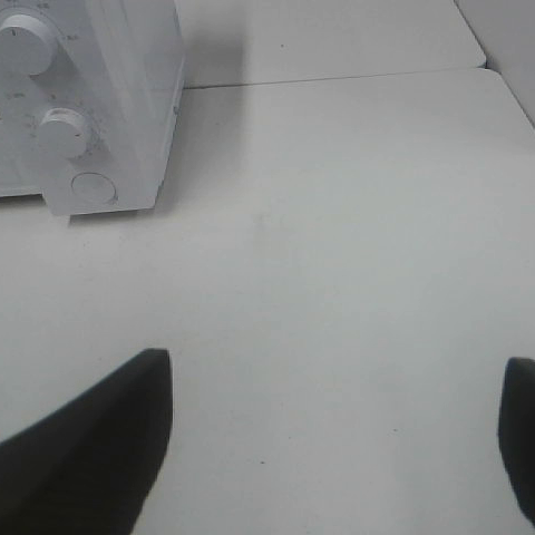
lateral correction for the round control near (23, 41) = Left by 0.211 meters.
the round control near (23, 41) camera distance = 0.384 meters.
